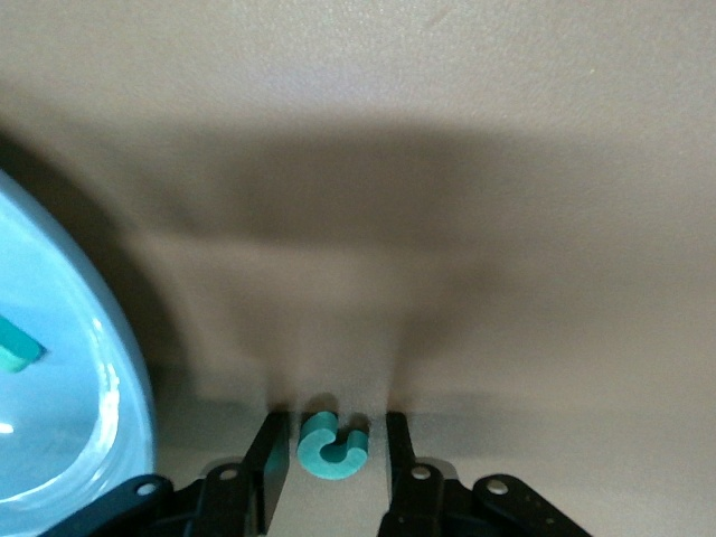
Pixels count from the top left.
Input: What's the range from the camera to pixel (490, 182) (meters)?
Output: About 0.12 meters.
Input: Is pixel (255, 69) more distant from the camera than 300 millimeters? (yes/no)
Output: No.
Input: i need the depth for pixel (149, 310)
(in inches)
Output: About 5 inches.
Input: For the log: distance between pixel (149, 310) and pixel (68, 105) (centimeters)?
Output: About 6 centimeters.
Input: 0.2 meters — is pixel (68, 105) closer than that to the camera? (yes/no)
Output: Yes.
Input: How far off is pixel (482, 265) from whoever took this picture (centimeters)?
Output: About 13 centimeters.
